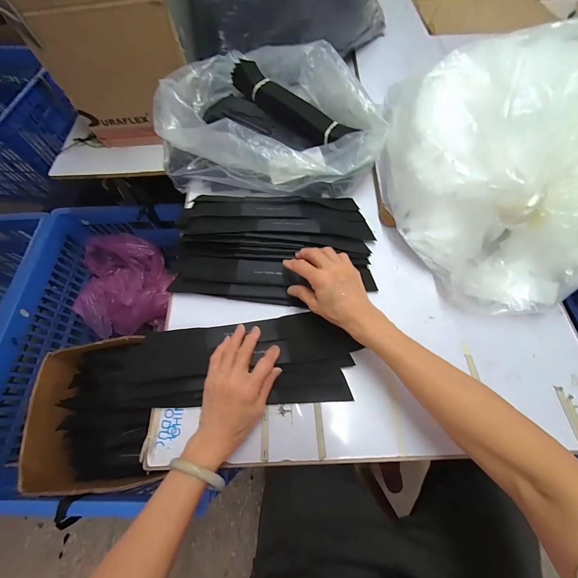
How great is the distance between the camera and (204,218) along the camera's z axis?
0.47 metres

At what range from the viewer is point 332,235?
0.47 metres

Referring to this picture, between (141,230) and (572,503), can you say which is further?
(141,230)

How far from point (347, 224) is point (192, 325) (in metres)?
0.31

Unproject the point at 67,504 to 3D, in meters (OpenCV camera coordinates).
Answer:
(-0.457, 0.445, 0.566)

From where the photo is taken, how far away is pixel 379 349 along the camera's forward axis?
0.32 meters

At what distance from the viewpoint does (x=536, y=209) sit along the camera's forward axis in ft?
1.10

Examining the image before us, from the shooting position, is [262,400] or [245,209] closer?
[262,400]

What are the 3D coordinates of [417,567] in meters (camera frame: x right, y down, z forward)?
(0.158, 0.341, 0.336)

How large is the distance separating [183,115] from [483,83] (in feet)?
1.60

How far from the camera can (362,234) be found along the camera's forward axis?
1.584 ft

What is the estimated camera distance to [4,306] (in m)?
0.75

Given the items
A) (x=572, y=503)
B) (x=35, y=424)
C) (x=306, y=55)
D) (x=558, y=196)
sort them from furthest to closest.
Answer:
(x=35, y=424) > (x=306, y=55) > (x=558, y=196) > (x=572, y=503)

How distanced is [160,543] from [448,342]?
1.384 ft

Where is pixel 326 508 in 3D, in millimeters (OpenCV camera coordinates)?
(53, 313, 389)

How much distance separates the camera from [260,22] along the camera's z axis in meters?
0.52

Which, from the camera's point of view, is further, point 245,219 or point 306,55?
point 306,55

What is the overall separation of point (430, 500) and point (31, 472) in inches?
32.44

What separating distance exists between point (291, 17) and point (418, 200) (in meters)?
0.45

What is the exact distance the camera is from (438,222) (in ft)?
1.34

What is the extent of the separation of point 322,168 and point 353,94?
0.14m

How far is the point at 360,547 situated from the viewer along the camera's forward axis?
1.164 ft

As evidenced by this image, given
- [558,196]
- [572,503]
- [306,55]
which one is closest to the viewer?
[572,503]
